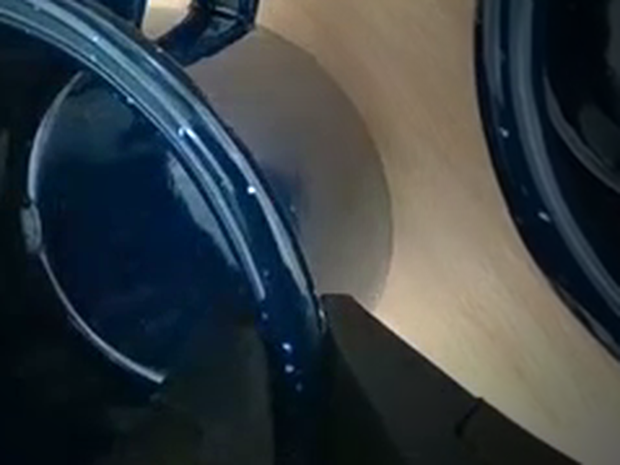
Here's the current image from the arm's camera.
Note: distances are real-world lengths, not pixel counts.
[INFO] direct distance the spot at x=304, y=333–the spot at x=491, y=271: 11.0 cm
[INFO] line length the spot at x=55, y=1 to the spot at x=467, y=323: 13.5 cm
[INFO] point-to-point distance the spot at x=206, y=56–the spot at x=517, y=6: 5.8 cm
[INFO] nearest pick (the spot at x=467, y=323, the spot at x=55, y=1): the spot at x=55, y=1
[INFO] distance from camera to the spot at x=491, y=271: 19.3 cm
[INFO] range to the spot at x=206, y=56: 13.6 cm
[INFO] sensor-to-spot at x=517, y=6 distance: 9.4 cm
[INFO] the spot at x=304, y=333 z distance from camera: 9.1 cm
